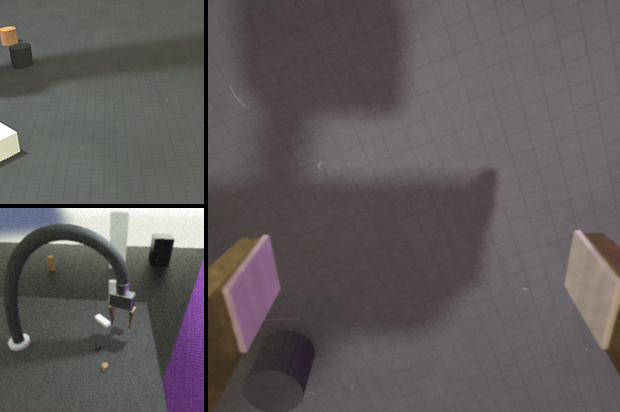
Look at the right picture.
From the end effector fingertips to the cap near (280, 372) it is 0.119 m.
